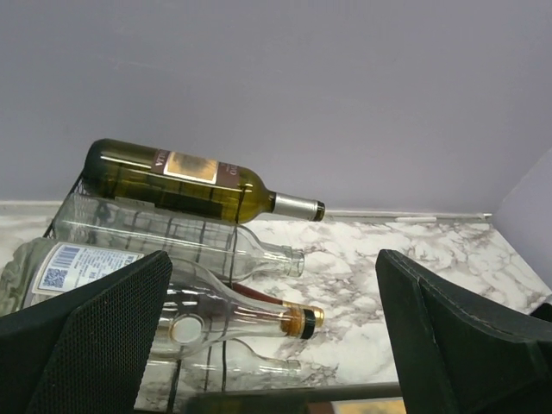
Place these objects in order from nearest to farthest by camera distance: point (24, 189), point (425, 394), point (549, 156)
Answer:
point (425, 394) → point (24, 189) → point (549, 156)

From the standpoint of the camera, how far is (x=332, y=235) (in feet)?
2.349

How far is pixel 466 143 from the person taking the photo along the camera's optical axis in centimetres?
74.6

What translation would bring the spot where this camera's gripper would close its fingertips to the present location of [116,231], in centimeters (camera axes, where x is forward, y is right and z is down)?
(25.2, -16.7, 0.5)

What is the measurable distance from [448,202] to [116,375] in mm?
901

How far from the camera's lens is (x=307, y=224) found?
719 millimetres

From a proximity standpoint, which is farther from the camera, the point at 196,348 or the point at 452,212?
the point at 452,212

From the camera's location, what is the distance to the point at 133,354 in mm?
113

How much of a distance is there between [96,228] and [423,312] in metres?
0.363

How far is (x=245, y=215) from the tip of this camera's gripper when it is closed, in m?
0.327

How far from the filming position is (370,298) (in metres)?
0.620

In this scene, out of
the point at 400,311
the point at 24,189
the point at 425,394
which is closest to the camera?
the point at 425,394

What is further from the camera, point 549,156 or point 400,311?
point 549,156

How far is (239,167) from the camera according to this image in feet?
1.546

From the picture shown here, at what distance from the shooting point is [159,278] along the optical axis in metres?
0.137

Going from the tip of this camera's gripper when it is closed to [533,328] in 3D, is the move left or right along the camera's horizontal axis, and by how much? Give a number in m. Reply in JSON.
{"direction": "right", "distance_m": 0.053}

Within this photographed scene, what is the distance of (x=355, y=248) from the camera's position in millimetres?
706

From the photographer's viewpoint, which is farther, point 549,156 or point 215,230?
point 549,156

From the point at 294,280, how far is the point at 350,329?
116 mm

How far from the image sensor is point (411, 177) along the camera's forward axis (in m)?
0.773

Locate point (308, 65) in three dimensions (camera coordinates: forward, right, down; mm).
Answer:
(539, 47, -204)

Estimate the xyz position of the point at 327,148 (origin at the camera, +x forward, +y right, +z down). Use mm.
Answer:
(659, 91, -103)

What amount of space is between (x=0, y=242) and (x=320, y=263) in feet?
1.542

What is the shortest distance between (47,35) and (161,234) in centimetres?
26.0

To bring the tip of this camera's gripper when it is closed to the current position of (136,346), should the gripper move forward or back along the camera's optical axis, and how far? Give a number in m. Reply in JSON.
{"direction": "back", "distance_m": 0.034}

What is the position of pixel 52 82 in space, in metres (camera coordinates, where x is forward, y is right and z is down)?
(0.470, -0.276, -0.154)

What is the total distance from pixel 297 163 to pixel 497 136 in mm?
438
